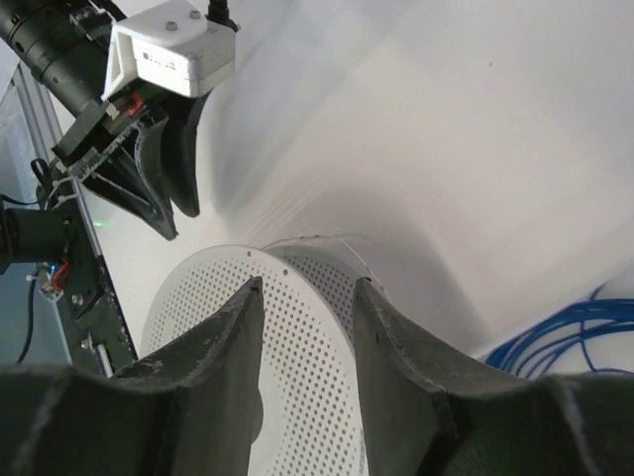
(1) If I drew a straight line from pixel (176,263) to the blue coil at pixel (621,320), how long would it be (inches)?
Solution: approx. 13.4 in
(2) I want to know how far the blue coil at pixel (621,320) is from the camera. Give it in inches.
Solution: approx. 7.9 in
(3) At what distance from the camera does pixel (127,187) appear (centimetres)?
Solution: approx. 30.8 cm
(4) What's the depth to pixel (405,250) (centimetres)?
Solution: approx. 26.7 cm
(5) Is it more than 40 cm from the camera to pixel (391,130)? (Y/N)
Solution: N
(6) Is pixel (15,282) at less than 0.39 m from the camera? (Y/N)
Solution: N
